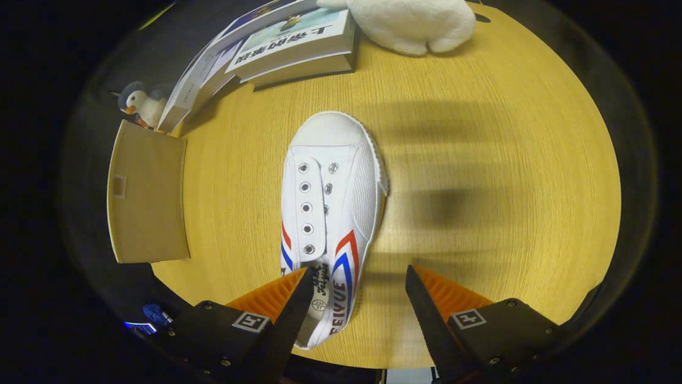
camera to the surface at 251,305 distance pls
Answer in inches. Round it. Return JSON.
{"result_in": 3}
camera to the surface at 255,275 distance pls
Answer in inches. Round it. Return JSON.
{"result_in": 9}
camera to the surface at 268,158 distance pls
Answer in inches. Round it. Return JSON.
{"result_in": 9}
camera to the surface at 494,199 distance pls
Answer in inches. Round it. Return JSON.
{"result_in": 6}
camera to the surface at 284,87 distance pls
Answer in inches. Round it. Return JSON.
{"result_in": 10}
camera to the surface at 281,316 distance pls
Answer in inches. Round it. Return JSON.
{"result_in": 3}
